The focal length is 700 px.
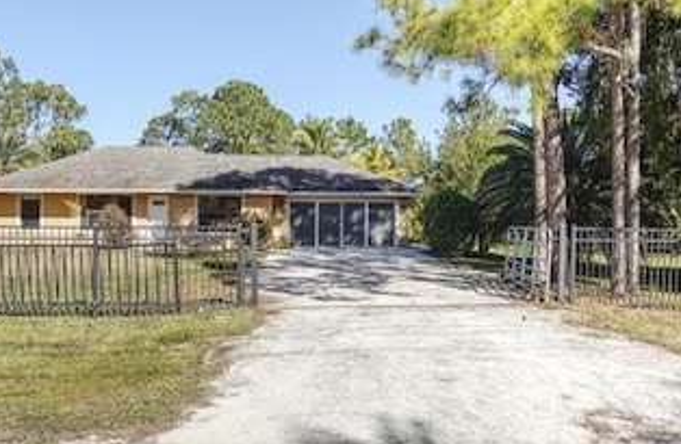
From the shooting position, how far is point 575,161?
20.4 meters

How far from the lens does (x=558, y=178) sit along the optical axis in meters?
13.3

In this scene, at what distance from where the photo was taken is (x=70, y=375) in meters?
6.75

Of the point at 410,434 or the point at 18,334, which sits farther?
the point at 18,334

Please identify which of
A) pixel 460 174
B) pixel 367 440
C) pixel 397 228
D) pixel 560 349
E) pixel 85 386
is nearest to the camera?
pixel 367 440

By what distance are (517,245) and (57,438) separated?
1102 cm

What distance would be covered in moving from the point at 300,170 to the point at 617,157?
1715cm

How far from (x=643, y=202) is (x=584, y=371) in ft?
48.3

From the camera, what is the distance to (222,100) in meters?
53.8

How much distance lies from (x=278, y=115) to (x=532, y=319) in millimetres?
44243

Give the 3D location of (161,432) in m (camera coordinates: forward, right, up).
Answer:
(4.83, -1.25, -1.46)

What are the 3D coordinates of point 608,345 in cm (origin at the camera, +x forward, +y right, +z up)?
(827, 307, -142)

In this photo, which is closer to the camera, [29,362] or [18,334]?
[29,362]

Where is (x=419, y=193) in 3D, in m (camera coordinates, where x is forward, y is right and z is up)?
(27.12, 3.00, 1.10)

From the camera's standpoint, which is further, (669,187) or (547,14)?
(669,187)

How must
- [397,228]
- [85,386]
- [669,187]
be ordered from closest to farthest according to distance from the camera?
[85,386] → [669,187] → [397,228]

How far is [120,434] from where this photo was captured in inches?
186

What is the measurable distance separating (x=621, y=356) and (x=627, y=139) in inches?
237

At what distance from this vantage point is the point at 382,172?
138ft

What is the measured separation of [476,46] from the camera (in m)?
9.48

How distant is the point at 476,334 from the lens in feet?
28.5

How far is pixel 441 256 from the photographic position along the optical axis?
22.0 m

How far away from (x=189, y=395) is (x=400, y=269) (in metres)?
11.6
